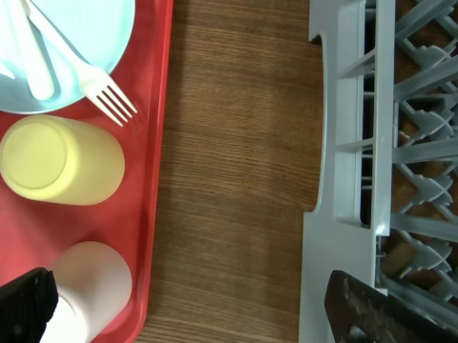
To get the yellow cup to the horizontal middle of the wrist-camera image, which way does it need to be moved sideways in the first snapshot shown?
right
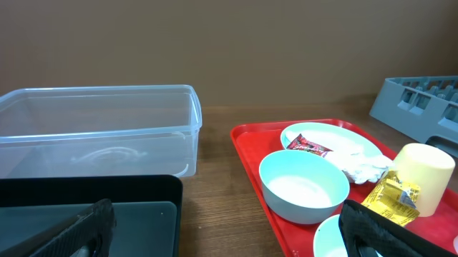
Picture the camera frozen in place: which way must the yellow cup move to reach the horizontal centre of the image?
left
